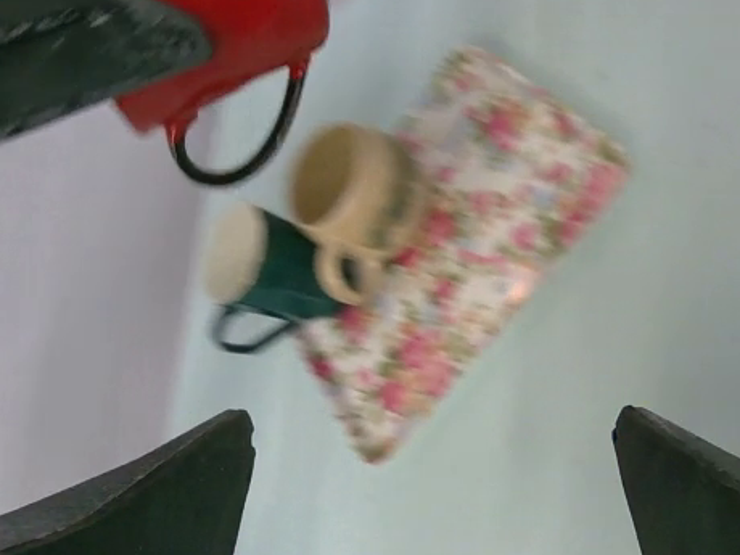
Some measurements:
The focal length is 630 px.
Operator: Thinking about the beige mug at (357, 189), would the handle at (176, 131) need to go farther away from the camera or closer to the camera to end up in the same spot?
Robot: farther
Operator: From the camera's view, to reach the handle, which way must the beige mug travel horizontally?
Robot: left
